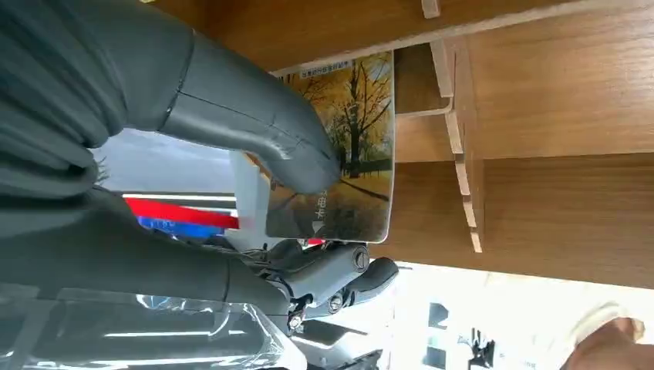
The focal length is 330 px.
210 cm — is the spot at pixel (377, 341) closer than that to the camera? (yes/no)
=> no
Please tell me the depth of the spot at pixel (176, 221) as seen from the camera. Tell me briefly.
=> Approximately 106.0 cm.
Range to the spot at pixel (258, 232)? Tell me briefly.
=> Around 114.7 cm.
